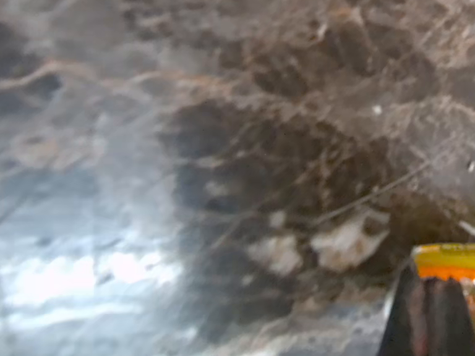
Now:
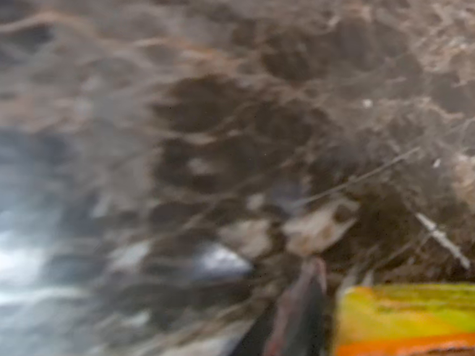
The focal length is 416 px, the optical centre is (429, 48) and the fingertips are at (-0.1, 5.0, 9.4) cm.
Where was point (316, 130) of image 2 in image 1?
[326, 143]
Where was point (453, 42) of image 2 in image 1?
[466, 32]
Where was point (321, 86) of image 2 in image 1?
[322, 98]
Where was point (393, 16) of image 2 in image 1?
[388, 14]
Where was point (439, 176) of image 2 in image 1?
out of view
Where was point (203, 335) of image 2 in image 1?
[251, 348]
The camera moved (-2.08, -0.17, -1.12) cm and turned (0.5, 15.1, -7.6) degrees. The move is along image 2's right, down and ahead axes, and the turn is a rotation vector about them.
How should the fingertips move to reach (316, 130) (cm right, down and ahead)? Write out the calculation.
In image 1: (326, 143)
Lens distortion: small
Without the rotation = (326, 143) rotated by (-0.5, -15.1, 7.6) degrees = (184, 134)
Shift in x = 184 - 316 = -132 px
Pixels from centre = 184 - 429 = -245 px
Depth = (focal length · move right - pixels from centre · move ahead) / shift = (416 · (-2.08) - (-245) · (-1.12)) / (-132) = (-865.28 - 274.4) / (-132) = -1139.68 / (-132) = 8.6 cm
Right of the camera = (x - centre x) · depth / focal length = (316 - 429) · 8.6 / 416 = -2.3 cm
Down from the camera = (y - centre y) · depth / focal length = (130 - 48) · 8.6 / 416 = 1.7 cm
From the fingertips = (right, down, depth) - fingertips = (-2.3, 1.7, 8.6) - (-0.1, 5.0, 9.4) = (-2.2, -3.3, -0.8) cm
Would closing now pinch that exact spot? no
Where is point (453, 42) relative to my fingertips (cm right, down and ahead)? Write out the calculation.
In image 1: (466, 32)
Lens distortion: small
Without the rotation = (466, 32) rotated by (-0.5, -15.1, 7.6) degrees = (357, 33)
Shift in x = 357 - 453 = -96 px
Pixels from centre = 357 - 429 = -72 px
Depth = (focal length · move right - pixels from centre · move ahead) / shift = (416 · (-2.08) - (-72) · (-1.12)) / (-96) = (-865.28 - 80.64) / (-96) = -945.92 / (-96) = 9.9 cm
Right of the camera = (x - centre x) · depth / focal length = (453 - 429) · 9.9 / 416 = 0.6 cm
Down from the camera = (y - centre y) · depth / focal length = (42 - 48) · 9.9 / 416 = -0.1 cm
From the fingertips = (right, down, depth) - fingertips = (0.6, -0.1, 9.9) - (-0.1, 5.0, 9.4) = (0.7, -5.1, 0.5) cm
Would closing now pinch that exact spot? no
